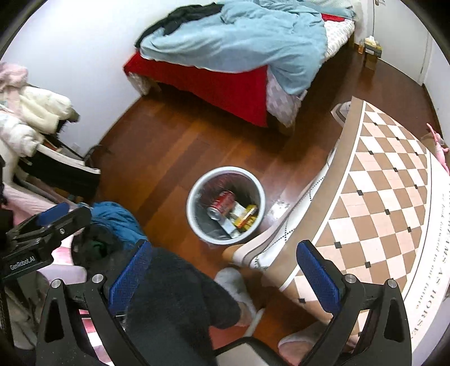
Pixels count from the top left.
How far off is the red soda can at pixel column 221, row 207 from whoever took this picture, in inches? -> around 23.8 inches
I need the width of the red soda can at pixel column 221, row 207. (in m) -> around 0.066 metres
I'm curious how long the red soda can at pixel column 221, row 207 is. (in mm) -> around 123 millimetres
